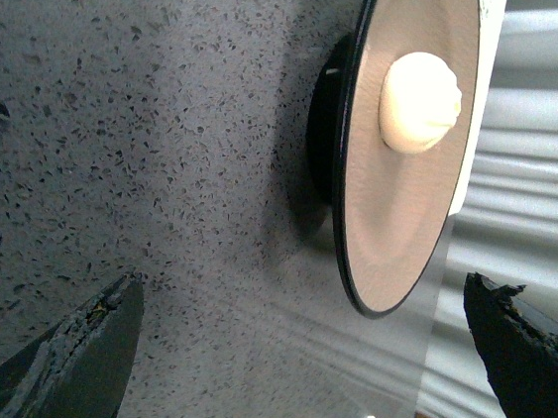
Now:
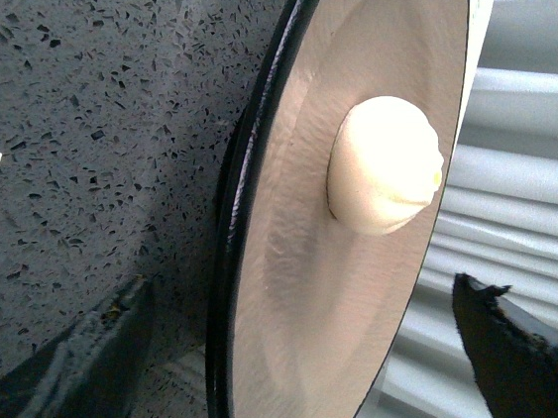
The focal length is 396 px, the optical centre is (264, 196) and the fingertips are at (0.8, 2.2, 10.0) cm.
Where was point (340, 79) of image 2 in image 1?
[382, 45]
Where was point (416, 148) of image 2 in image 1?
[439, 86]
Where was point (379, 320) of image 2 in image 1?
[424, 226]
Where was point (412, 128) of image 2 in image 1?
[435, 72]
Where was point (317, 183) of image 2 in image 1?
[372, 118]
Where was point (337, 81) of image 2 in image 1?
[380, 47]
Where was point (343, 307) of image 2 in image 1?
[396, 214]
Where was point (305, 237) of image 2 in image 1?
[367, 156]
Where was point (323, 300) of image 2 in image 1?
[383, 205]
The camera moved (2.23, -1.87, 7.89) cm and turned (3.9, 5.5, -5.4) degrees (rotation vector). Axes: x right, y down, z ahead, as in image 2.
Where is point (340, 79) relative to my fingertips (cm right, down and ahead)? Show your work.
In image 1: (382, 45)
Lens distortion: small, but the parallax is too slight for a reliable depth
Depth by eye: about 15.4 cm
Right of the camera = (x - centre x) * depth / focal length = (340 - 264) * 15.4 / 396 = 3.0 cm
Down from the camera = (y - centre y) * depth / focal length = (79 - 196) * 15.4 / 396 = -4.5 cm
From the fingertips = (right, down, depth) - fingertips = (3.0, -4.5, 15.4) - (0.8, 2.2, 10.0) = (2.2, -6.7, 5.4) cm
Between the fingers? no
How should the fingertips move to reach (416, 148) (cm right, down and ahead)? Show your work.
In image 1: (439, 86)
Lens distortion: small
Without the rotation = (439, 86) rotated by (-3.9, -5.5, 5.4) degrees = (401, 132)
Parallax in y = 132 - 148 = -16 px
Pixels from centre = 132 - 196 = -64 px
Depth = (focal length * move down - pixels from centre * move ahead) / parallax = (396 * (-1.87) - (-64) * 7.89) / (-16) = (-740.52 - (-504.96)) / (-16) = -235.56 / (-16) = 14.7 cm
Right of the camera = (x - centre x) * depth / focal length = (416 - 264) * 14.7 / 396 = 5.6 cm
Down from the camera = (y - centre y) * depth / focal length = (148 - 196) * 14.7 / 396 = -1.8 cm
From the fingertips = (right, down, depth) - fingertips = (5.6, -1.8, 14.7) - (0.8, 2.2, 10.0) = (4.8, -4.0, 4.7) cm
Between the fingers? no
